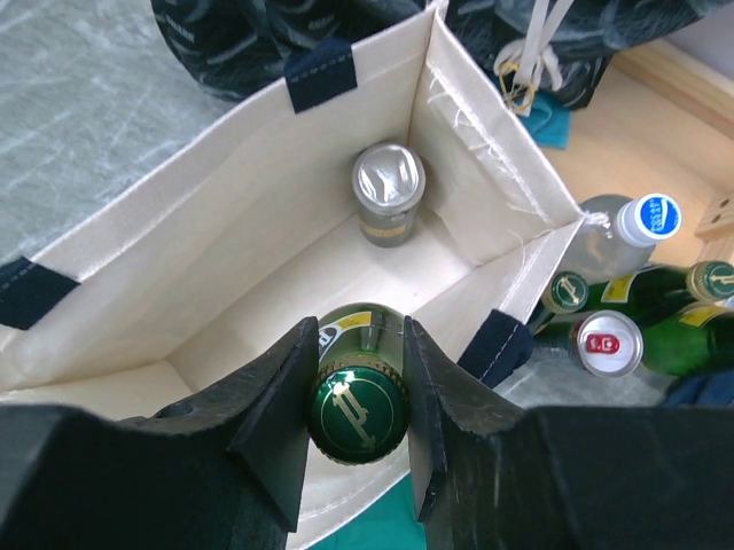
Q: Distance from the silver can near (388, 177) to the bag near (235, 241), in inches?
A: around 5 in
Q: Please work out how wide the green bottle near (358, 400) is. (in inches)
A: around 1 in
Q: So how far away from us is the green bottle near (358, 400) in this picture, in inches?
A: around 5 in
Q: Let me know the depth of the silver can near (388, 177). (in inches)
A: around 13 in
